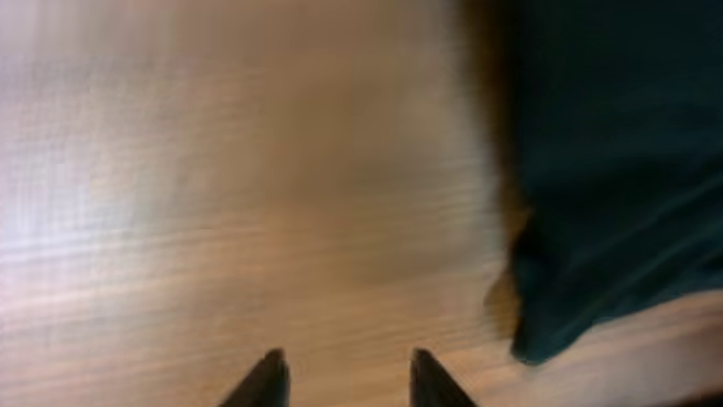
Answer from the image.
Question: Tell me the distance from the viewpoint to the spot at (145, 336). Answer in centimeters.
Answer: 15.1

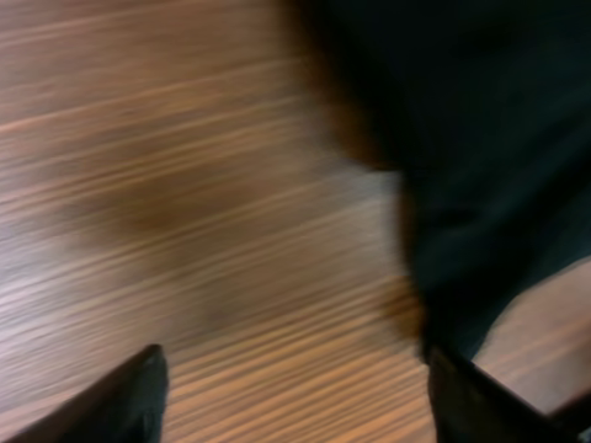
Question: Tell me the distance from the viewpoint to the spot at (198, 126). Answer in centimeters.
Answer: 9.0

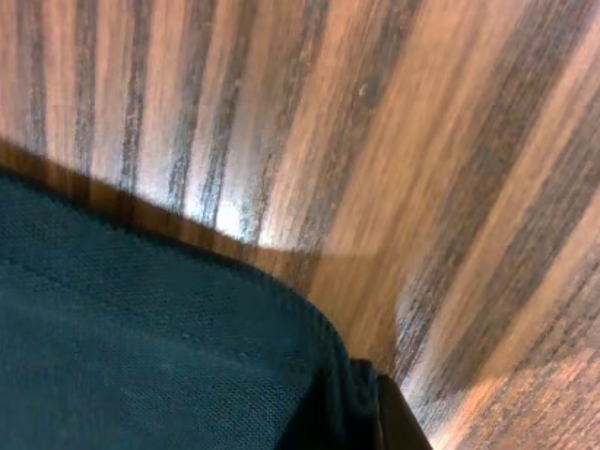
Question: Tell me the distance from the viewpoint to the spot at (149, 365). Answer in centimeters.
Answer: 9.4

